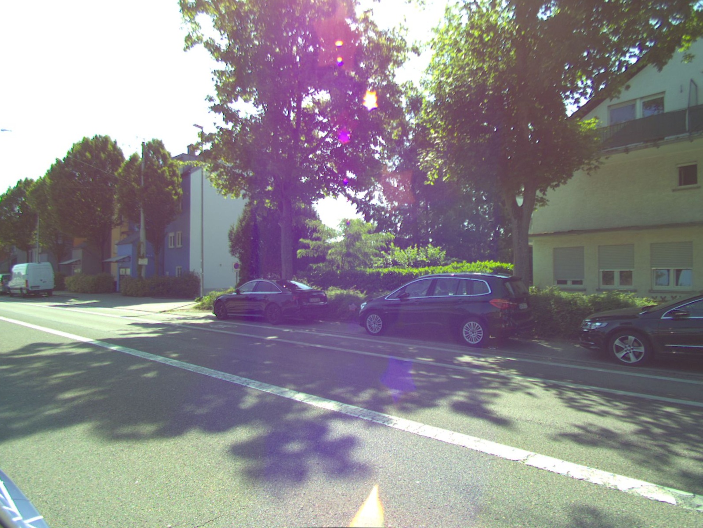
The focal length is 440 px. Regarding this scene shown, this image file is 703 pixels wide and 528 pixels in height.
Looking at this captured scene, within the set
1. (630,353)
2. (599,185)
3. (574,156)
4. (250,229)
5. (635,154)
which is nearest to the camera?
(630,353)

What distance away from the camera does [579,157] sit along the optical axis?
38.8ft

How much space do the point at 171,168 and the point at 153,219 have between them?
3897 millimetres

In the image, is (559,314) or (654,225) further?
(654,225)

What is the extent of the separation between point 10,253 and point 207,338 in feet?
204

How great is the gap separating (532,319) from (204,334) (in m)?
8.21

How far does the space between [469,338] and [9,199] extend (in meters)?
58.9

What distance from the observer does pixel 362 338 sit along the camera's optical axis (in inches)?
450

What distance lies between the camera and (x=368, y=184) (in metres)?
19.1

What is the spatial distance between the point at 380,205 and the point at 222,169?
73.5ft

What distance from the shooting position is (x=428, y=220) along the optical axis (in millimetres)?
32999

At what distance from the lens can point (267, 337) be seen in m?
11.0

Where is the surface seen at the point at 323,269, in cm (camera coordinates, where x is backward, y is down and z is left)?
(-2256, 30, 144)

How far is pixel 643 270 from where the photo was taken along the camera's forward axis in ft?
54.3

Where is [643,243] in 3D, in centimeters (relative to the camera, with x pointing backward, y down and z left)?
(-1656, -73, -1095)

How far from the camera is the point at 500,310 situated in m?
9.33

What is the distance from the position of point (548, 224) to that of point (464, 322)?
11.4m

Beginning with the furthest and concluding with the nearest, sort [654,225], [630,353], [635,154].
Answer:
1. [635,154]
2. [654,225]
3. [630,353]

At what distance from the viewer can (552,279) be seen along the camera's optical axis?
752 inches

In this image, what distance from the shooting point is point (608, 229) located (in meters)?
16.4

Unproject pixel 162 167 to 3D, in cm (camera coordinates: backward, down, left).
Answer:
(-3153, -677, 1369)

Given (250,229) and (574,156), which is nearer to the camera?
(574,156)

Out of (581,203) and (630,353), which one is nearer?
(630,353)
